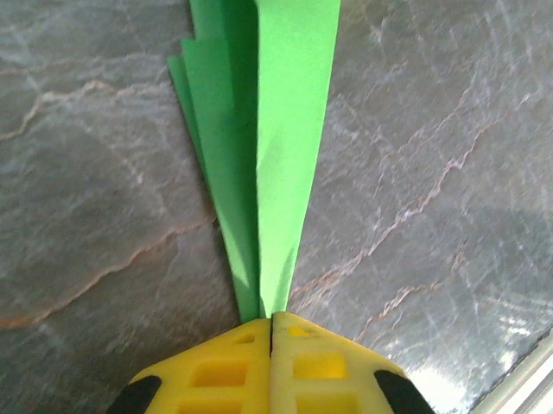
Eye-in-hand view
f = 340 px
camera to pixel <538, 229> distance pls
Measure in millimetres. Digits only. 172
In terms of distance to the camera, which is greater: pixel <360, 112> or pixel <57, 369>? pixel <360, 112>
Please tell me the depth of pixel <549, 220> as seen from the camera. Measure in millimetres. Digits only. 177
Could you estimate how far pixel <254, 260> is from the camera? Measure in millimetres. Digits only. 90
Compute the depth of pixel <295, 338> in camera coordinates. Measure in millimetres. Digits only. 77
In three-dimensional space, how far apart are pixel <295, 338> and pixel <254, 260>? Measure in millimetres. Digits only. 23
